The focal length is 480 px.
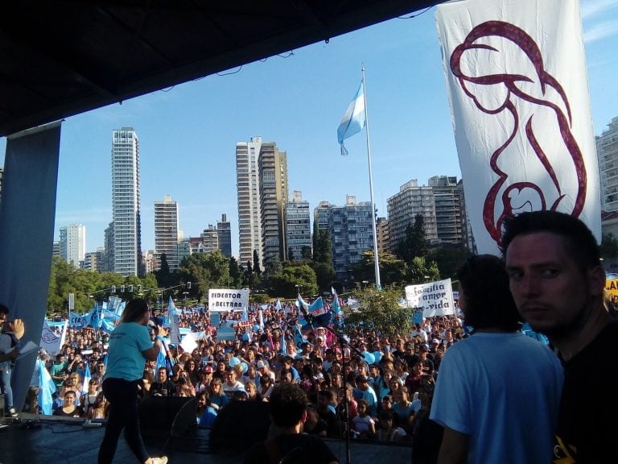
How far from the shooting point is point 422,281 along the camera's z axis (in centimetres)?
5700

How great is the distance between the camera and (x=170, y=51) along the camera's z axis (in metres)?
4.81

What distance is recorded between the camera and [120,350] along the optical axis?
3666 mm

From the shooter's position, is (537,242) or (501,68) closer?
(537,242)

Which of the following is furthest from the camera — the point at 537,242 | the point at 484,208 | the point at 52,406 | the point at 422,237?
the point at 422,237

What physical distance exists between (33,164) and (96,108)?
1.11 meters

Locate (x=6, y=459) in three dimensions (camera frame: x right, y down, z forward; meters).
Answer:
(-2.65, 1.99, 4.21)

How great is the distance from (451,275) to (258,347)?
5437 centimetres

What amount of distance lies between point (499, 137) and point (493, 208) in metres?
0.48

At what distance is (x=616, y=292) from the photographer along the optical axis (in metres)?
11.1

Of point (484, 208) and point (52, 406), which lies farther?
point (52, 406)

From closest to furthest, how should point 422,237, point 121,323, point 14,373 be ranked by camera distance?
point 121,323, point 14,373, point 422,237

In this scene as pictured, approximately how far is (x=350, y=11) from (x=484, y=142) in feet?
5.72

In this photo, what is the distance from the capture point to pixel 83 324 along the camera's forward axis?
25406 millimetres

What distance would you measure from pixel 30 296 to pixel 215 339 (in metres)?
14.3

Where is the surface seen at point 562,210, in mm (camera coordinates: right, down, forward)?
(1513, -127, 2865)

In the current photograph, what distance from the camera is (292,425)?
2.10 m

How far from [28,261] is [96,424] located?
211 centimetres

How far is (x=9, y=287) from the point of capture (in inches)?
227

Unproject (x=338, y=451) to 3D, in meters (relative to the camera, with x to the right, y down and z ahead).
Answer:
(0.25, 1.90, 4.17)

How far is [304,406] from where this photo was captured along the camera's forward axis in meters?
2.13

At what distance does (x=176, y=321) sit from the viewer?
12438mm
